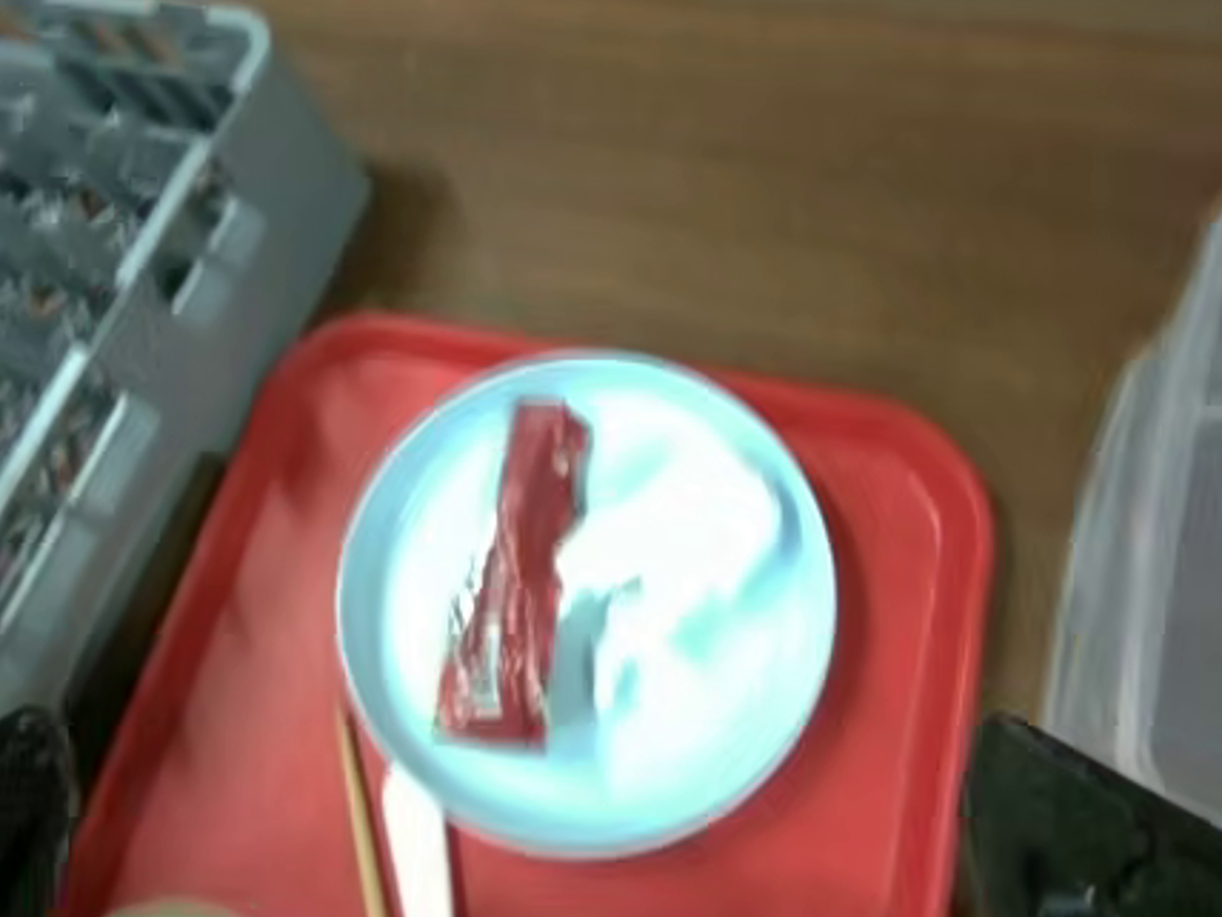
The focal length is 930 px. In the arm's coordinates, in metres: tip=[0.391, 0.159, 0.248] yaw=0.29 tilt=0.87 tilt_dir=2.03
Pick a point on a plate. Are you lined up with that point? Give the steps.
Plate: pixel (698, 621)
Where the gripper would land if lowered vertically: (657, 811)
Offset right in the image ~ 0.017 m
Offset up in the image ~ 0.064 m
Image right, in the arm's axes = (cos(yaw), sin(yaw)) = (cos(0.29), sin(0.29)) = (0.958, 0.286)
Image up, in the arm's axes = (-sin(yaw), cos(yaw)) = (-0.286, 0.958)
Move = offset right * image right + offset up * image up = 0.017 * (0.958, 0.286) + 0.064 * (-0.286, 0.958) = (-0.002, 0.066) m
Goal = tip + move = (0.391, 0.159) + (-0.002, 0.066) = (0.389, 0.225) m
Distance to move = sqrt((-0.002)**2 + 0.066**2) = 0.066 m
Lined up (within 0.02 m)? 0.066 >= 0.02, so no
